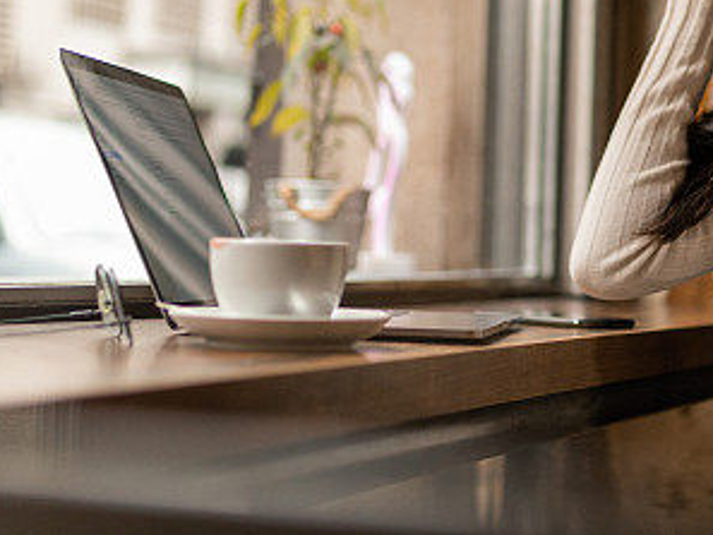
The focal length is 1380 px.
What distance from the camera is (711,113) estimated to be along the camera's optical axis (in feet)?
2.20

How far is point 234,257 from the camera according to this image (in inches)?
29.3

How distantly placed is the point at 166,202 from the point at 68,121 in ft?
0.98

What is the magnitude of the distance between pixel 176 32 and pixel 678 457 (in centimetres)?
85

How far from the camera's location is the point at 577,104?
836 mm

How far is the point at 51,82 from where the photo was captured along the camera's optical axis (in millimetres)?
1155

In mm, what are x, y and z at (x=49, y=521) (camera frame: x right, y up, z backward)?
(-96, -81, -468)

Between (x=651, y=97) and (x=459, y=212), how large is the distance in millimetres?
312

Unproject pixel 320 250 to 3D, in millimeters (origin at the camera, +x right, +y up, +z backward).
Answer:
(-18, 9, -739)

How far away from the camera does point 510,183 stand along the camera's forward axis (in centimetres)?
93

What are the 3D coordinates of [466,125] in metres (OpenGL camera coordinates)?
(0.08, 0.10, -1.02)

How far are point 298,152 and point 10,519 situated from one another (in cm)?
85

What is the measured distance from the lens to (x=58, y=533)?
47 cm

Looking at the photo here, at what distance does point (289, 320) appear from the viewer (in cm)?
68

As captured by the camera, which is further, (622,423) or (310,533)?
(622,423)

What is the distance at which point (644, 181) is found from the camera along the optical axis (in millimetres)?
696

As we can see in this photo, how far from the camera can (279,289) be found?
74 cm

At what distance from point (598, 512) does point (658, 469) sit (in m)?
0.07

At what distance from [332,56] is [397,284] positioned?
14.5 inches
